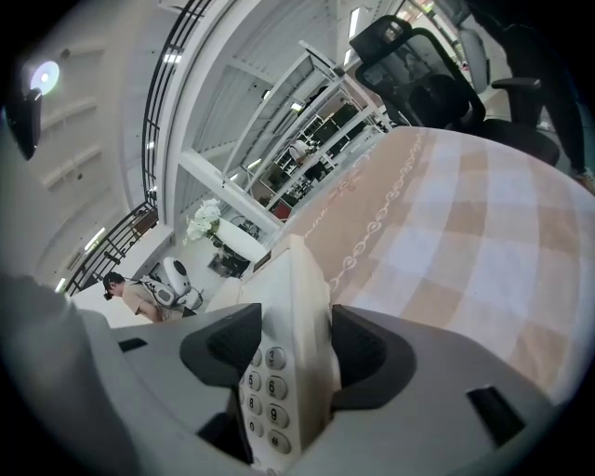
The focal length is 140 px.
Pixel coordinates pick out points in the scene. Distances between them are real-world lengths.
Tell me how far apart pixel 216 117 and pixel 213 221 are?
3.020m

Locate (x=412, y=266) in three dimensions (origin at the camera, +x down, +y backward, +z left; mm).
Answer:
(23, -89, -90)

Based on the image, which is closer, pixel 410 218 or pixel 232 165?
pixel 410 218

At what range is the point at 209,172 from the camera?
1848 mm

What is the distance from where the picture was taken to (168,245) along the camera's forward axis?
376.4 centimetres

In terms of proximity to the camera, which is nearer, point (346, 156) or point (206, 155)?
point (346, 156)

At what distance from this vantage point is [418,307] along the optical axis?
6.8 cm

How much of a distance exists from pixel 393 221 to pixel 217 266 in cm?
552.8

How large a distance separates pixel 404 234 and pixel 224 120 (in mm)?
3596

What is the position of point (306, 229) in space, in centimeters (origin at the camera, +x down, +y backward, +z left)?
(-1.7, -31.8, -2.5)

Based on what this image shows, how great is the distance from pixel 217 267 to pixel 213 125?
435.5cm

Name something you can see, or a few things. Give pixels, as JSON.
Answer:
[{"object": "black office chair", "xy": [423, 74]}, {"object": "keypad", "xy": [260, 391]}]

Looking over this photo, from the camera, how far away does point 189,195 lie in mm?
3318

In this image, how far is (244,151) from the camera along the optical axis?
1880 millimetres

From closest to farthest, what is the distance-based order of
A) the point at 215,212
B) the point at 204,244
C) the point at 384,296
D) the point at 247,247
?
1. the point at 384,296
2. the point at 215,212
3. the point at 247,247
4. the point at 204,244

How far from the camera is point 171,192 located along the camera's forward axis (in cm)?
224.0

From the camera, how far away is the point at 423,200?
11.0 cm

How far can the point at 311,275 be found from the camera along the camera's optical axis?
11.0cm
